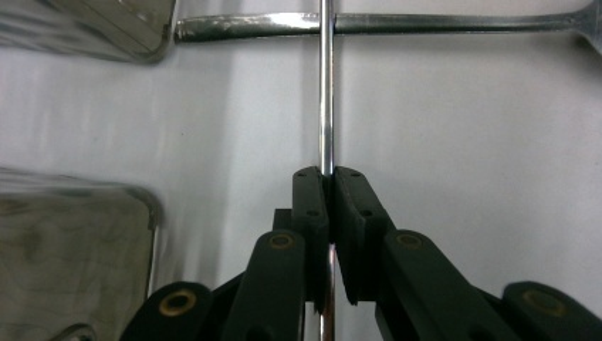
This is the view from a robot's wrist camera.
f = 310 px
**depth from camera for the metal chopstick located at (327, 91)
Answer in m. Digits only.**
0.111

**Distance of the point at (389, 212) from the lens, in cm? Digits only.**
11.0

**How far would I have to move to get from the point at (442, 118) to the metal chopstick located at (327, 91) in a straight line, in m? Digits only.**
0.042

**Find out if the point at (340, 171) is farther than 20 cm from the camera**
No

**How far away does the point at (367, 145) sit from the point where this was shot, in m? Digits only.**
0.111

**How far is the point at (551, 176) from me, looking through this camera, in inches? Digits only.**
4.2

